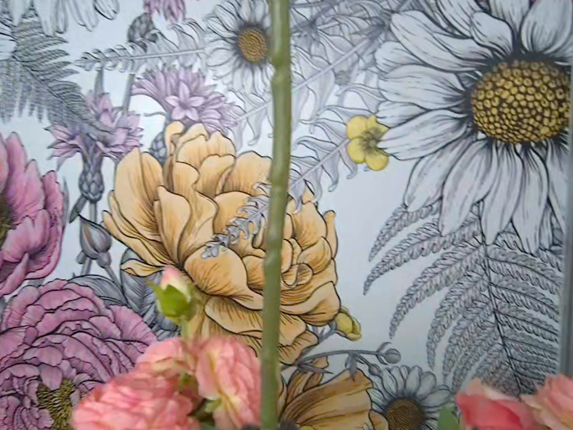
[INFO] the spot at pixel 34,276 depth (from camera) (cm): 57.4
[INFO] the spot at pixel 446,235 distance from lens (cm): 52.9
[INFO] lens-to-spot at pixel 298,58 distance (cm): 51.1
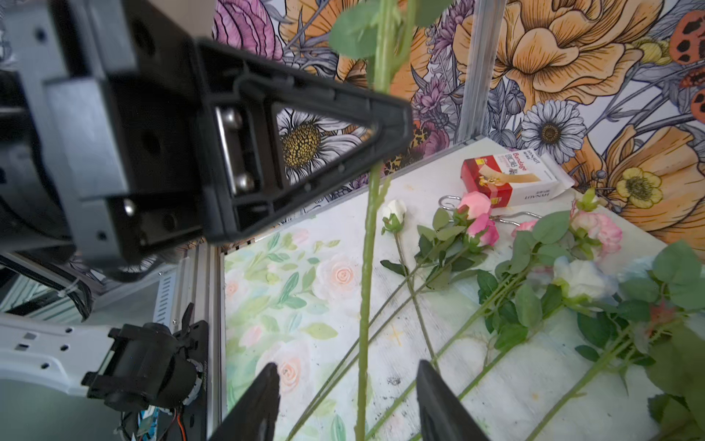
[INFO] the spot at pixel 248,201 depth (from camera) (cm): 8.7
[INFO] the spot at pixel 526,321 distance from lens (cm): 32.7
[INFO] lens-to-spot at pixel 140,82 distance (cm): 6.5
